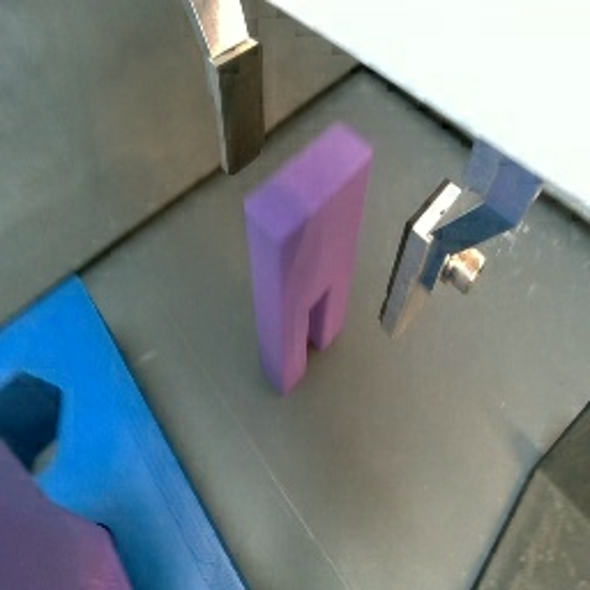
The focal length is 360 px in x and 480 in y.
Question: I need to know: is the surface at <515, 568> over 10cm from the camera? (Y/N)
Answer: Y

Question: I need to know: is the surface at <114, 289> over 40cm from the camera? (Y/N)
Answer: N

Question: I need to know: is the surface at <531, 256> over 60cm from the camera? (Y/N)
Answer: N

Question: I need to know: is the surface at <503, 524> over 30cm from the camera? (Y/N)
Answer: N

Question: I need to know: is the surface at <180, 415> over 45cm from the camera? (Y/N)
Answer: N

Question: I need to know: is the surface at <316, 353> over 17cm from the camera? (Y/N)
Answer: Y

